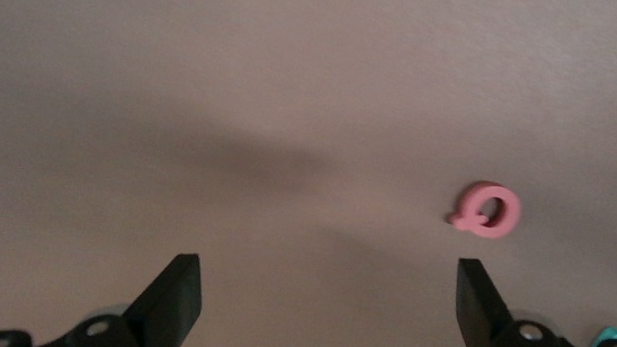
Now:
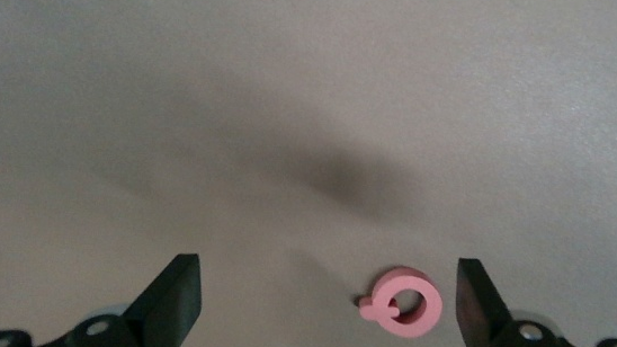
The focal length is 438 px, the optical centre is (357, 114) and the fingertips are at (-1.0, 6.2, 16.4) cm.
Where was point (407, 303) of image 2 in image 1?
[489, 211]
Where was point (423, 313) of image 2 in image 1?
[506, 214]
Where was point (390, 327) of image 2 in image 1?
[480, 232]
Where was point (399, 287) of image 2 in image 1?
[483, 198]
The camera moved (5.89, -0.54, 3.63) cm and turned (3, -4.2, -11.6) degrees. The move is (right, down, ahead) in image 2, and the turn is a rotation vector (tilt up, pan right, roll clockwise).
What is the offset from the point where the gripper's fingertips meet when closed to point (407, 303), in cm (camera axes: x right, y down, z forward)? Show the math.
In image 1: (489, 211)
Lens distortion: small
With the camera's turn undone = (489, 211) rotated by (-3, 4.2, 11.6) degrees = (501, 267)
Disparity in x = 501 − 407 = 94 px
Pixels from centre = 501 − 357 = 144 px
Depth = (focal length × move right − pixels from centre × move ahead) ÷ disparity = (438 × 5.89 − 144 × 3.63) ÷ 94 = (2579.82 − 522.72) ÷ 94 = 2057.1 ÷ 94 = 21.9 cm
Right of the camera = (x − centre x) × depth ÷ focal length = (407 − 357) × 21.9 ÷ 438 = 2.5 cm
Down from the camera = (y − centre y) × depth ÷ focal length = (303 − 114) × 21.9 ÷ 438 = 9.4 cm
Offset = (right, down, depth) − fingertips = (2.5, 9.4, 21.9) − (-1.0, 6.2, 16.4) = (3.5, 3.2, 5.5) cm
Between the fingers? no
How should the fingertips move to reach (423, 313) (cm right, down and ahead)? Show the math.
In image 1: (506, 214)
Lens distortion: small
With the camera's turn undone = (506, 214) rotated by (-3, 4.2, 11.6) degrees = (518, 274)
Disparity in x = 518 − 423 = 95 px
Pixels from centre = 518 − 357 = 161 px
Depth = (focal length × move right − pixels from centre × move ahead) ÷ disparity = (438 × 5.89 − 161 × 3.63) ÷ 95 = (2579.82 − 584.43) ÷ 95 = 1995.39 ÷ 95 = 21.0 cm
Right of the camera = (x − centre x) × depth ÷ focal length = (423 − 357) × 21.0 ÷ 438 = 3.2 cm
Down from the camera = (y − centre y) × depth ÷ focal length = (313 − 114) × 21.0 ÷ 438 = 9.5 cm
Offset = (right, down, depth) − fingertips = (3.2, 9.5, 21.0) − (-1.0, 6.2, 16.4) = (4.2, 3.3, 4.6) cm
Between the fingers? no
